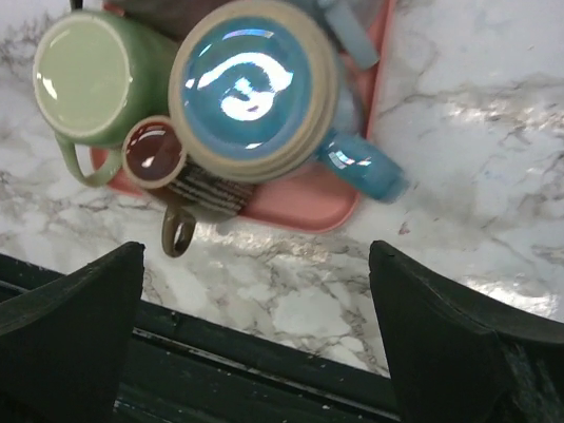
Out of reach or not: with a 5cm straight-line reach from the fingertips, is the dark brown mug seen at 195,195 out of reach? Yes
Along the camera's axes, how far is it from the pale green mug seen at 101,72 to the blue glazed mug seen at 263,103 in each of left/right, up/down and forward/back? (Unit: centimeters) right 9.4, down 3.1 and back 5.4
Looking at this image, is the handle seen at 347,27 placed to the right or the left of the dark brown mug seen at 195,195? right
